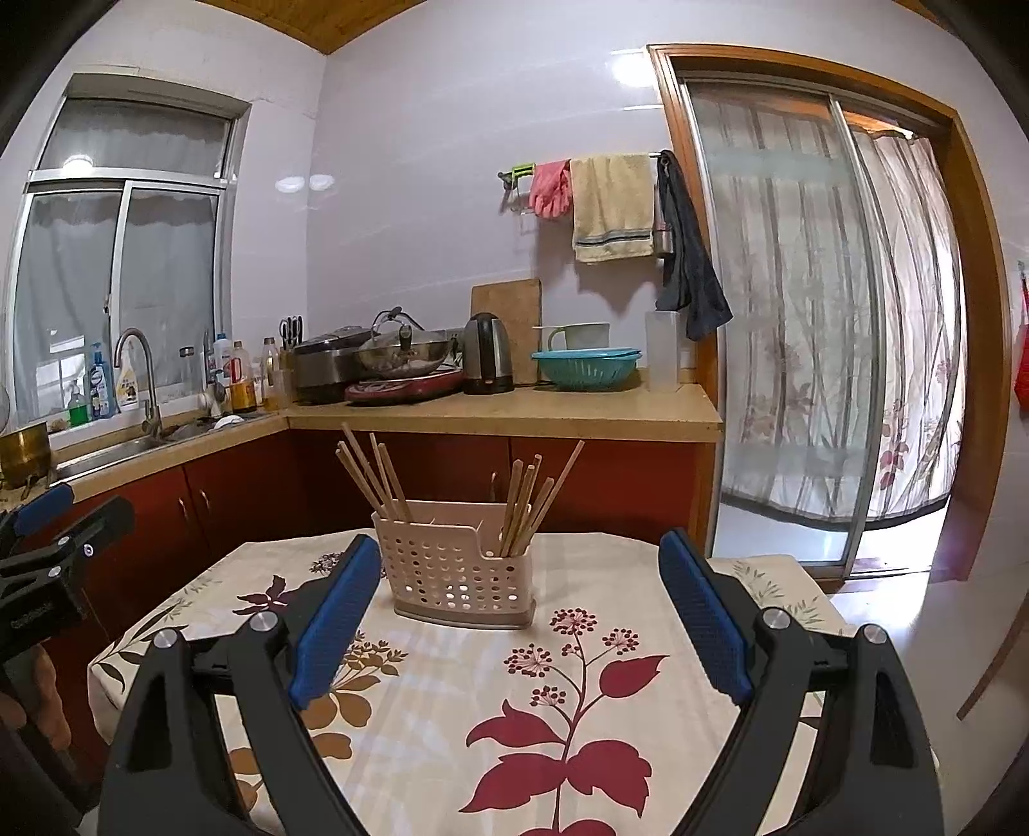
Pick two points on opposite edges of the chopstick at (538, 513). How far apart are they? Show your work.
Physical span: about 14.6 cm
Edge pixels: (515, 554), (582, 441)
Span in the image = sqrt((582 - 515)^2 + (554 - 441)^2) = 131 px
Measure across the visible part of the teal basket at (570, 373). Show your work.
Physical span: about 24.8 cm
Edge pixels: (541, 371), (631, 371)
Span in the image = 631 - 541 = 90 px
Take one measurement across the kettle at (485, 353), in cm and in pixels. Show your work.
Physical span: about 13.6 cm
Edge pixels: (463, 353), (510, 353)
Span in the image = 510 - 463 = 47 px
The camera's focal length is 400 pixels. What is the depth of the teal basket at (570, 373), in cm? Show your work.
Distance = focal length * physical span / span in the image = 400 * 24.8 / 90 = 110.2 cm
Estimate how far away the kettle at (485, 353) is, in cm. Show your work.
Distance = focal length * physical span / span in the image = 400 * 13.6 / 47 = 115.7 cm
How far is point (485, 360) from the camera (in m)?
1.086
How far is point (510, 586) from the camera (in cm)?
43.1
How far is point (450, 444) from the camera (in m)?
0.852
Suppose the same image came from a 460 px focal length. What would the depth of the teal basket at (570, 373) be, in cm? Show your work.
Distance = focal length * physical span / span in the image = 460 * 24.8 / 90 = 126.8 cm
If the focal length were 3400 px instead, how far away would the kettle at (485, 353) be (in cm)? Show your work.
Distance = focal length * physical span / span in the image = 3400 * 13.6 / 47 = 983.8 cm
